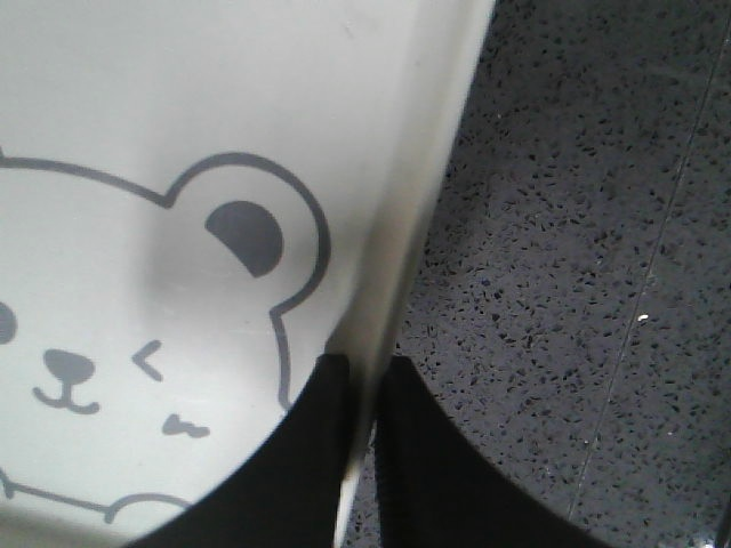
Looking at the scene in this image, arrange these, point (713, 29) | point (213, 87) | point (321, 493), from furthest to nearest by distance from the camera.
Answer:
point (713, 29) > point (213, 87) > point (321, 493)

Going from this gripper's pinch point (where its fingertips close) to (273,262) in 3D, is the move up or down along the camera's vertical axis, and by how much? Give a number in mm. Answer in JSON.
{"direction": "up", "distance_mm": 29}

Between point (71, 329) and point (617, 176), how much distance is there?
7.13 inches

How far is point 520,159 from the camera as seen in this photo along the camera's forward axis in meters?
0.208

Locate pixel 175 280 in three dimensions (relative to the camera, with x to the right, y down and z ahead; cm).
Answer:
(-4.3, 0.5, 12.8)

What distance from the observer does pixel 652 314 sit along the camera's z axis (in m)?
0.209

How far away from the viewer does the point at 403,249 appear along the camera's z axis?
0.417ft

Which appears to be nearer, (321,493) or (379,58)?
(321,493)

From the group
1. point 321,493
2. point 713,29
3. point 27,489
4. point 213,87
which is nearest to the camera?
point 321,493

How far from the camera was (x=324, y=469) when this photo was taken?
0.247 feet

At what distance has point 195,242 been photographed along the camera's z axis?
0.125m

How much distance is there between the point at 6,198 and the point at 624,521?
22.8cm

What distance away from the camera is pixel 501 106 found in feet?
0.680

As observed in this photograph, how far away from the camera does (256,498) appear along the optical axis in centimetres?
6.8

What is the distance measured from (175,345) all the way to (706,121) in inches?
7.54

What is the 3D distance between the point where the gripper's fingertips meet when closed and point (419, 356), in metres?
0.099

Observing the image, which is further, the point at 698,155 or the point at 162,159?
the point at 698,155

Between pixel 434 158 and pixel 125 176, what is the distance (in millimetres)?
67

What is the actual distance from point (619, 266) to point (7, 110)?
0.193m

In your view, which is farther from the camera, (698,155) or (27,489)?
(698,155)

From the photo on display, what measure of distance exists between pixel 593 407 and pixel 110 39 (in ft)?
0.642

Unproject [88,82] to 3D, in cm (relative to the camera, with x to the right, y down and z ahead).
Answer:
(-5.8, -3.6, 11.9)

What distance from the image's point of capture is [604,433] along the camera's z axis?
21.4 centimetres

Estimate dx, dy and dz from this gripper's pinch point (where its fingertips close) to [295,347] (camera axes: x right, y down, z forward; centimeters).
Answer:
(-1.6, -0.9, 1.0)

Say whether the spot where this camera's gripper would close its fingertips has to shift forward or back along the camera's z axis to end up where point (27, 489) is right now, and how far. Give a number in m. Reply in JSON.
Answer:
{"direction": "forward", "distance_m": 0.025}

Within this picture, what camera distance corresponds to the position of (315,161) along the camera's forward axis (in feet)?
0.398

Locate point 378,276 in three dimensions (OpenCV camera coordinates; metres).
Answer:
(0.003, 0.005, 0.127)
